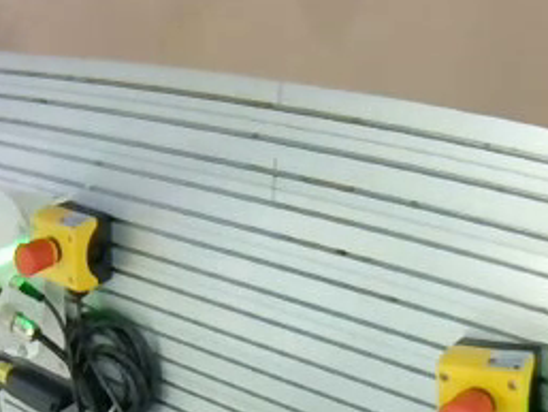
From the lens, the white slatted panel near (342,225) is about 687 millimetres away.
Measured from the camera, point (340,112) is 662 millimetres away.
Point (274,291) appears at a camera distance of 751 millimetres.
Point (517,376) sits 559 millimetres from the camera.
